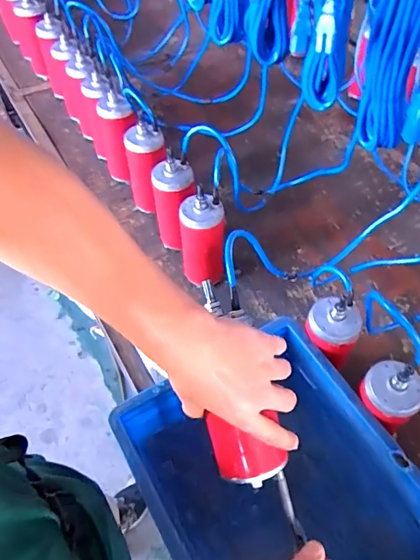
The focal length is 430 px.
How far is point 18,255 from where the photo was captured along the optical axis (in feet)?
1.06

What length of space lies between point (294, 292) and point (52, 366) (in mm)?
1105

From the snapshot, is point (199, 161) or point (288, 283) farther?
point (199, 161)

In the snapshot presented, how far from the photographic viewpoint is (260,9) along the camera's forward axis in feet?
2.24

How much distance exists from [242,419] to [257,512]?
0.21 meters

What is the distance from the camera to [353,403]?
0.55 meters

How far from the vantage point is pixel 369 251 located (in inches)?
35.64

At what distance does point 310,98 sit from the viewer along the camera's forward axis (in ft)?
2.22

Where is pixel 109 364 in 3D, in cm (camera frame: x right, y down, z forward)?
(-38.0, 34.2, 163.5)

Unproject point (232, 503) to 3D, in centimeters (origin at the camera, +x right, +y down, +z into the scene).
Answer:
(3.0, 29.0, 51.7)

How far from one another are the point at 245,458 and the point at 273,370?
103 millimetres

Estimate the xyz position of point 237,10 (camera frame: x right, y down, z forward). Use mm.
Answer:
(51, -432, 743)

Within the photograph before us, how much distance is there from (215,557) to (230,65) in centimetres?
125.1

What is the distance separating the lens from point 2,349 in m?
1.63

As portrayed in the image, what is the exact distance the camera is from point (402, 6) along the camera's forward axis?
0.46 metres

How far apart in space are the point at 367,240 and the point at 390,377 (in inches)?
17.35

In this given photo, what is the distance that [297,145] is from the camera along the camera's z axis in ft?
3.60

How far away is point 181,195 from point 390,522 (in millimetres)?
603

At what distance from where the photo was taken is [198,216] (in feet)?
2.37
